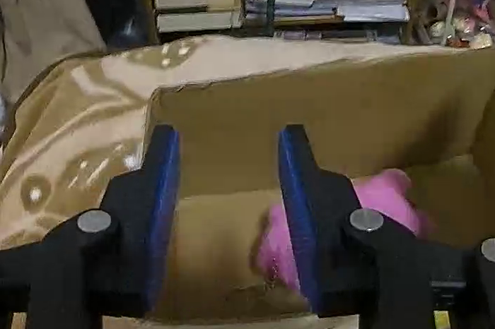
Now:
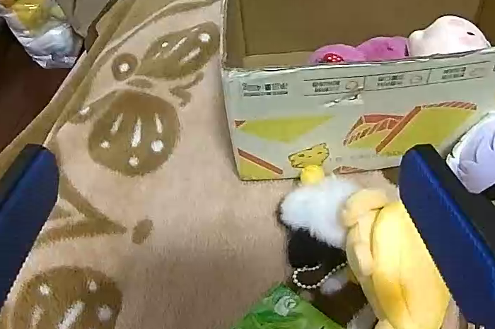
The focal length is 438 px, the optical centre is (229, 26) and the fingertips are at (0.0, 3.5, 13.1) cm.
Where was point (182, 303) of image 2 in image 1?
out of view
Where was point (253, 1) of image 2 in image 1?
[186, 138]
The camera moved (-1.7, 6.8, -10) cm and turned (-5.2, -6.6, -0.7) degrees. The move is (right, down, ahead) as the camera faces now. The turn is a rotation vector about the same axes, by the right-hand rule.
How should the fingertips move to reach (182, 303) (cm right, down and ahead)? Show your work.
Same point in image 1: out of view, so can't triangulate
Depth ~ 24.3 cm
Right of the camera ~ -3.0 cm
Down from the camera ~ 18.1 cm
Offset = (right, down, depth) - fingertips = (-3.0, 18.1, 24.3) - (0.0, 3.5, 13.1) = (-3.0, 14.6, 11.2) cm
Between the fingers? no
